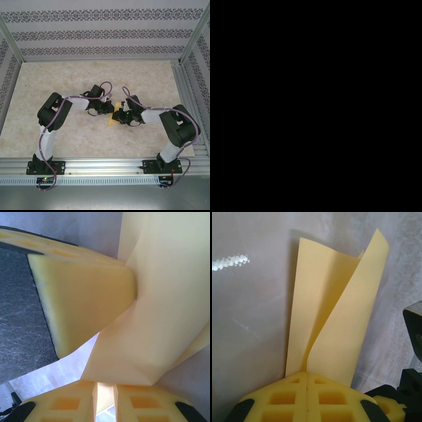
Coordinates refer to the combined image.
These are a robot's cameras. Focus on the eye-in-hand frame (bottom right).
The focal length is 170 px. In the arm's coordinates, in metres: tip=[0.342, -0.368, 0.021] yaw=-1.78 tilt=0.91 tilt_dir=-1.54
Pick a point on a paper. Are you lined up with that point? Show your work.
Paper: pixel (337, 322)
Going straight down, the gripper lands at: (301, 378)
Gap right in the image ~ 0.020 m
Gap up in the image ~ 0.030 m
Image right, in the arm's axes = (cos(yaw), sin(yaw)) = (cos(-1.78), sin(-1.78)) = (-0.208, -0.978)
Image up, in the arm's axes = (-sin(yaw), cos(yaw)) = (0.978, -0.208)
Move = gap right * image right + gap up * image up = 0.020 * (-0.208, -0.978) + 0.030 * (0.978, -0.208) = (0.025, -0.026) m
Goal = tip + move = (0.342, -0.368) + (0.025, -0.026) = (0.367, -0.394) m
Length of the move = sqrt(0.025**2 + (-0.026)**2) = 0.036 m
Lined up (within 0.02 m)? 0.036 >= 0.02, so no
